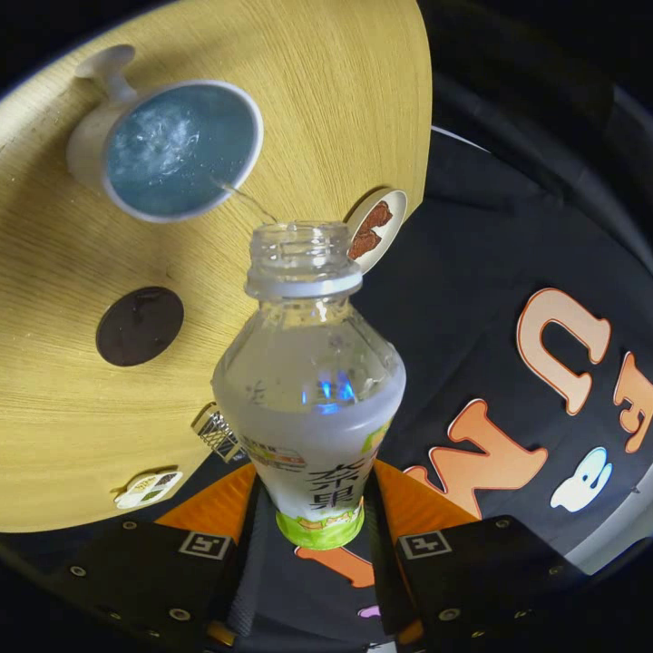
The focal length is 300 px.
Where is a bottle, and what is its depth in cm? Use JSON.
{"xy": [311, 400], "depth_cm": 7.4}
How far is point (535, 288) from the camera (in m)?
0.608
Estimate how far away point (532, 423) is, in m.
0.534
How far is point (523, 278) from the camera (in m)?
0.620
